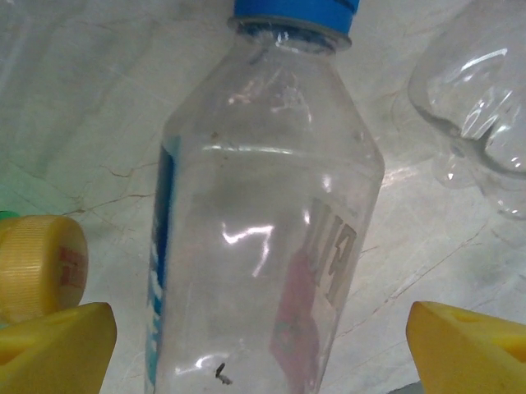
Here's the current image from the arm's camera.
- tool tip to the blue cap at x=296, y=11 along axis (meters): 0.012
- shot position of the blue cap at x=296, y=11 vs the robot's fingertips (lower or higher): higher
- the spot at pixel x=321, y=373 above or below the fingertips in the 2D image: below
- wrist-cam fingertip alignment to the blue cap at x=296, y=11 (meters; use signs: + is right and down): 0.007, -0.078
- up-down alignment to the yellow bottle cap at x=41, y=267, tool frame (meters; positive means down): -0.023
